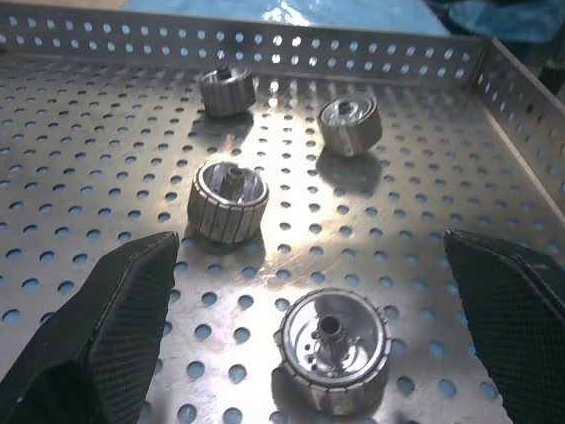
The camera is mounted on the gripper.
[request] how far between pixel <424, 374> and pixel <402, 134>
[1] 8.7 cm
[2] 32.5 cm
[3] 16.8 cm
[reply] [3] 16.8 cm
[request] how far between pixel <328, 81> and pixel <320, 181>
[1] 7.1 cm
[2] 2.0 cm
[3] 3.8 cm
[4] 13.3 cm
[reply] [4] 13.3 cm
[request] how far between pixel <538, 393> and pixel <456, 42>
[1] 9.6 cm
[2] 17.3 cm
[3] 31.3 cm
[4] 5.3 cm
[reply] [3] 31.3 cm
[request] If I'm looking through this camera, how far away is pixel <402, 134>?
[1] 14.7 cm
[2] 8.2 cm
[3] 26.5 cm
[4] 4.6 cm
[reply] [3] 26.5 cm
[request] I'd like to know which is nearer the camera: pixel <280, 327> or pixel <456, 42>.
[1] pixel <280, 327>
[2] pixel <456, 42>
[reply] [1] pixel <280, 327>
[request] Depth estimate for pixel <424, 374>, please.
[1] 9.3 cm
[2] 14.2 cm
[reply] [2] 14.2 cm
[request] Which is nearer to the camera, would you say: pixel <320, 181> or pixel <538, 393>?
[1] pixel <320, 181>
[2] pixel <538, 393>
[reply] [2] pixel <538, 393>
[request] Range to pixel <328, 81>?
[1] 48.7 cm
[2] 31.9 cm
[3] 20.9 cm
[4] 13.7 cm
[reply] [2] 31.9 cm
